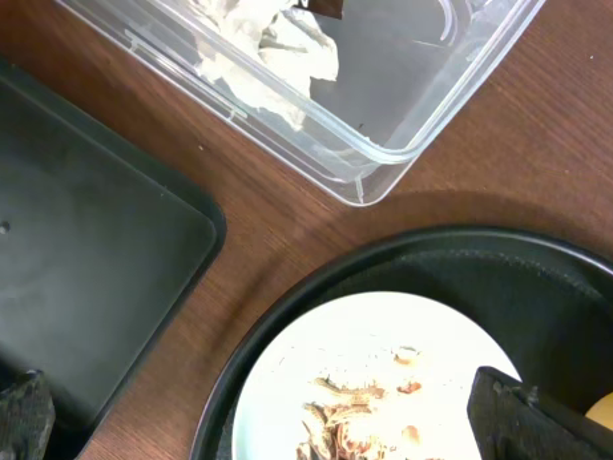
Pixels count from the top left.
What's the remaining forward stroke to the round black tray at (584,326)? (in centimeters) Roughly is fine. 16 cm from the fingertips.
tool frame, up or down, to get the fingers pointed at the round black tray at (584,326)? It's down.
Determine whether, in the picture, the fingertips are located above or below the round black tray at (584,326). In the picture, the fingertips are below the round black tray at (584,326).
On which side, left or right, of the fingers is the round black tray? Right, I think.
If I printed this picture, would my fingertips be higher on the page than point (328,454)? Yes.
